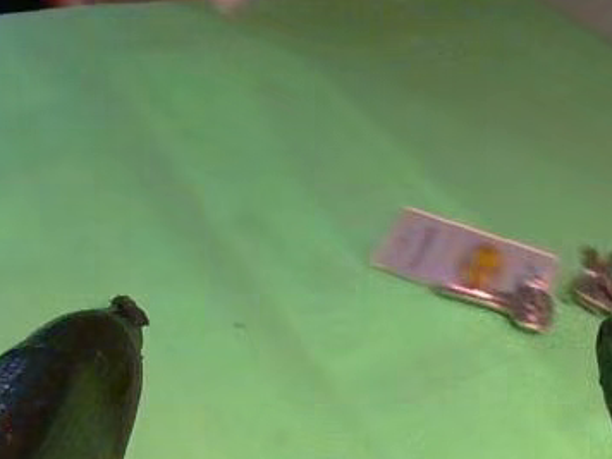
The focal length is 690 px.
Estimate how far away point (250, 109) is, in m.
0.452
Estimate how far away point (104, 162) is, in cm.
39.8
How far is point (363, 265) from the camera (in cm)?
36.2
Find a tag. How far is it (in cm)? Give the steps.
Location: (430, 250)
Opposite edges: (387, 236), (549, 287)
Size in the image = sqrt((549 - 387)**2 + (287 - 236)**2) = 170 px
Real size ~ 9.0 cm
Distance = focal length * real size / size in the image = 690 * 9.0 / 170 = 36.5 cm
